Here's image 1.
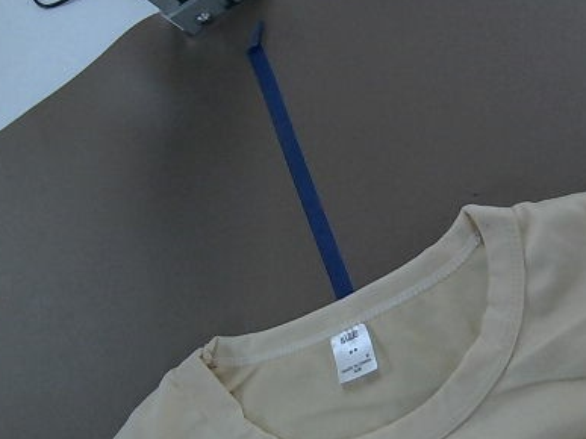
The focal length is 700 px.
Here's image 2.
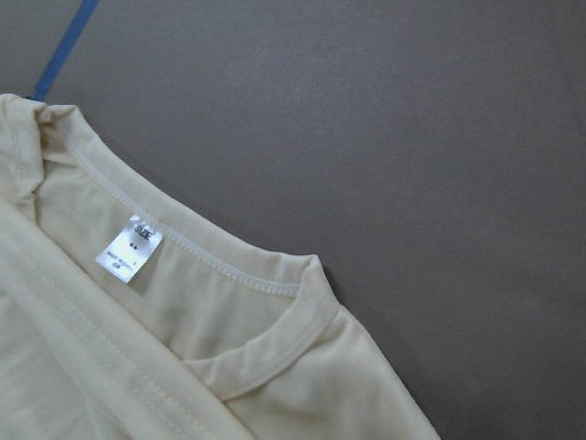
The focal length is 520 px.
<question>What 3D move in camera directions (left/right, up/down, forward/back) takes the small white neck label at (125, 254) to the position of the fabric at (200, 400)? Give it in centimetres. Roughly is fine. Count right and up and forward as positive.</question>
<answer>[4, -6, -3]</answer>
